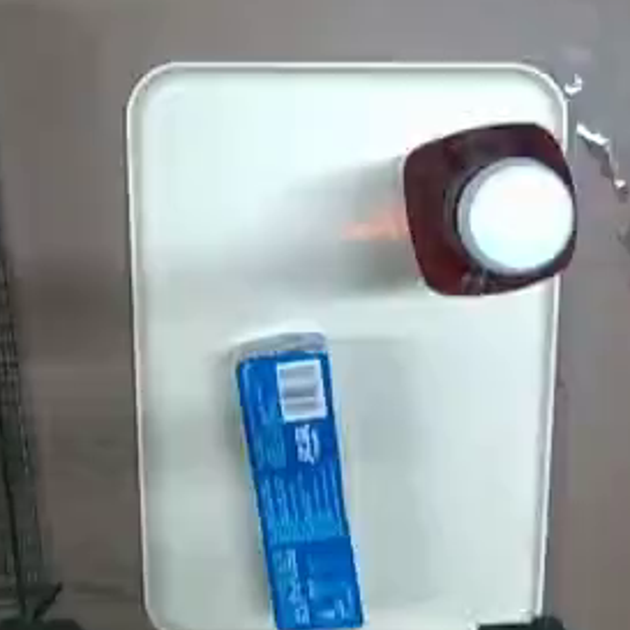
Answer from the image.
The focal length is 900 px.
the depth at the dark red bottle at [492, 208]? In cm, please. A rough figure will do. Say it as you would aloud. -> thirty-one centimetres
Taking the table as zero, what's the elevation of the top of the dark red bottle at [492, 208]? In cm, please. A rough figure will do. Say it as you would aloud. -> twenty-five centimetres
